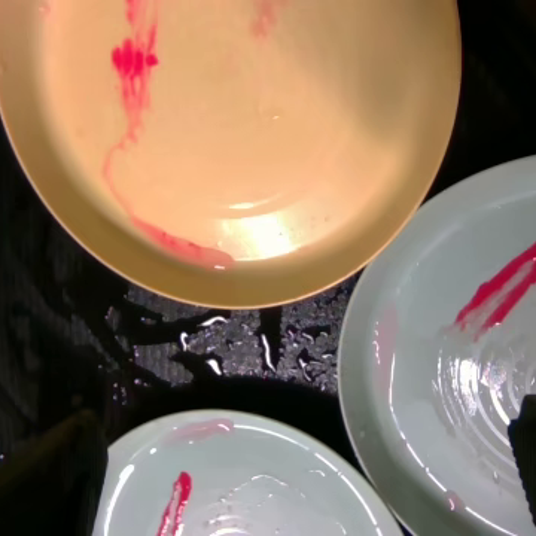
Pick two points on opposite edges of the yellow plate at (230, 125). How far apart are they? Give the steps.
Physical span ≈ 17.6 cm
Edges: (17, 154), (442, 154)
Apparent span = 442 − 17 = 425 px
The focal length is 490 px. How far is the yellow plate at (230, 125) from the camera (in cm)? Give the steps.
Depth = focal length × physical span ÷ apparent span = 490 × 17.6 ÷ 425 = 20.3 cm
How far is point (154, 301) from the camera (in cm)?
24.2
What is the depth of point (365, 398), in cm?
21.8
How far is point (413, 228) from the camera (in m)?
0.190
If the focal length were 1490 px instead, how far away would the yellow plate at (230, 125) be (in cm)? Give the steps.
Depth = focal length × physical span ÷ apparent span = 1490 × 17.6 ÷ 425 = 61.7 cm
